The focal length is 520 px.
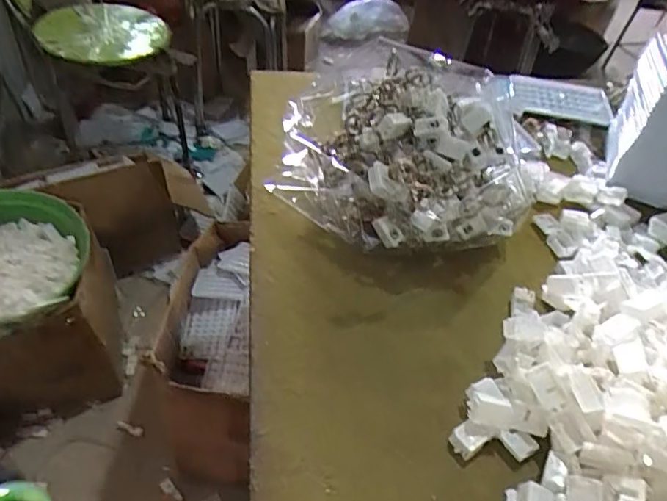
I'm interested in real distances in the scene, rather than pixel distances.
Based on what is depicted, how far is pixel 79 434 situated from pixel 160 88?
1.054m

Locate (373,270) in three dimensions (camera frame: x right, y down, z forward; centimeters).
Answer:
(3.5, 1.8, 45.3)

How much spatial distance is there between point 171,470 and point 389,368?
2.655 ft

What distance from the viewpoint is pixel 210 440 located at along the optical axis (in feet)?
2.951

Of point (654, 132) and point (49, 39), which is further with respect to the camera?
point (49, 39)

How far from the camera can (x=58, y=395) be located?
107.1 centimetres

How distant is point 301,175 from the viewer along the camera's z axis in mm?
534

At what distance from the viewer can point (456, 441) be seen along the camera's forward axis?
0.341 metres

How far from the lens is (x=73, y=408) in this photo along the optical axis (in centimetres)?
108.7

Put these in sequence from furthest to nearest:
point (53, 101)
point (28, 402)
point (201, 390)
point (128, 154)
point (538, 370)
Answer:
1. point (53, 101)
2. point (128, 154)
3. point (28, 402)
4. point (201, 390)
5. point (538, 370)

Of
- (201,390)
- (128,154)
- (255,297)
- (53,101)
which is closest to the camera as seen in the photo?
(255,297)

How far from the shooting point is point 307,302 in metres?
0.425

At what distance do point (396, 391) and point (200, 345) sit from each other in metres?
0.659

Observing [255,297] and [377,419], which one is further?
[255,297]

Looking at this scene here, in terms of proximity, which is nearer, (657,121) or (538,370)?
(538,370)

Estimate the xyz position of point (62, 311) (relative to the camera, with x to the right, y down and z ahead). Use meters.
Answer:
(-0.463, 0.103, 0.883)

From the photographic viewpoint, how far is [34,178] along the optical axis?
1.403 metres

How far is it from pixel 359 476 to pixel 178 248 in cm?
113.8

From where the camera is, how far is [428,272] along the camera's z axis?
18.06 inches

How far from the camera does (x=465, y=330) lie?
413 mm

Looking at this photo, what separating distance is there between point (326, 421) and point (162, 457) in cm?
81.6

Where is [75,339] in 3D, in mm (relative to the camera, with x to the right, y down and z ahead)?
(-484, 166, 975)

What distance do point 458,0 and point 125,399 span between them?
1.641 meters
